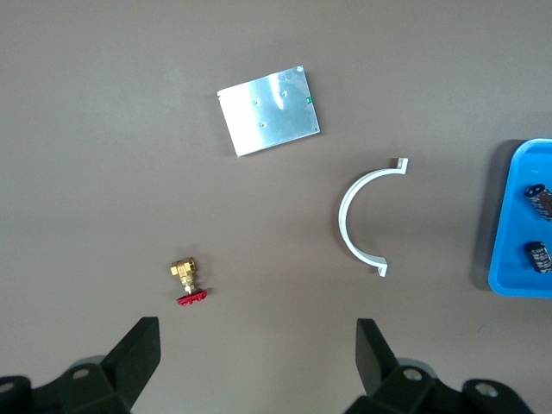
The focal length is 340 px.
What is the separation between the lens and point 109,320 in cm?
61.0

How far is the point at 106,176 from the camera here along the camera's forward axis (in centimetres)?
55.2

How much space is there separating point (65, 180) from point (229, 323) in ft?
1.224

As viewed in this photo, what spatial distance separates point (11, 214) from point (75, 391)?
616mm

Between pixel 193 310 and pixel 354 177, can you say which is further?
pixel 193 310

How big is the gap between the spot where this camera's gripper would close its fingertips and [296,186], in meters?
0.407

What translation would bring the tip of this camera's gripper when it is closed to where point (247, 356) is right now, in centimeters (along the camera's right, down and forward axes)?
(-4.9, 21.2, 46.3)

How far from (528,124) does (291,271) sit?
17.94 inches

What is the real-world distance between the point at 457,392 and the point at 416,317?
0.560 m

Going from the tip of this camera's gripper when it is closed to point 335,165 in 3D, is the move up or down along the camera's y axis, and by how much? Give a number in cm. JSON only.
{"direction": "up", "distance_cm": 13.7}

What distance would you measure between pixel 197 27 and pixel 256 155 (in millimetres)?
212

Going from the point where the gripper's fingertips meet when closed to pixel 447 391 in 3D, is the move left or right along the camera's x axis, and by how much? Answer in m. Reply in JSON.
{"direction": "right", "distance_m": 0.064}

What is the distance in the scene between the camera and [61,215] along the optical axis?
0.566 m

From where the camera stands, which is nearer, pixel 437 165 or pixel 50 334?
pixel 437 165

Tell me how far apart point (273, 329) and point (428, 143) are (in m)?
0.420

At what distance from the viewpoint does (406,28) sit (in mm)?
503

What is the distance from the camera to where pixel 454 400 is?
99 millimetres

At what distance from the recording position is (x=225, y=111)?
1.613 feet

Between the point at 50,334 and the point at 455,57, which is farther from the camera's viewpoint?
the point at 50,334

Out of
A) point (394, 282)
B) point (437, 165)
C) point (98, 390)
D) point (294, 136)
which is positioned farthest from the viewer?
point (394, 282)

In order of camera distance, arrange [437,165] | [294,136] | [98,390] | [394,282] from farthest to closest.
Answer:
[394,282]
[437,165]
[294,136]
[98,390]

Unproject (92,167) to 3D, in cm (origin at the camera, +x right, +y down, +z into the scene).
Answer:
(-30.7, -7.1, 54.8)

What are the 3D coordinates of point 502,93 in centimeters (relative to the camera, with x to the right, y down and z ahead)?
(35.3, -18.5, 52.3)

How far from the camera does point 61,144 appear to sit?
1.771 ft

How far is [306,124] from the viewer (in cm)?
49.6

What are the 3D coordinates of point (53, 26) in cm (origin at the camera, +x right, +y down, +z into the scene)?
(-34.1, -27.9, 50.2)

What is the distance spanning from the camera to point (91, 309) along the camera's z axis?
605 millimetres
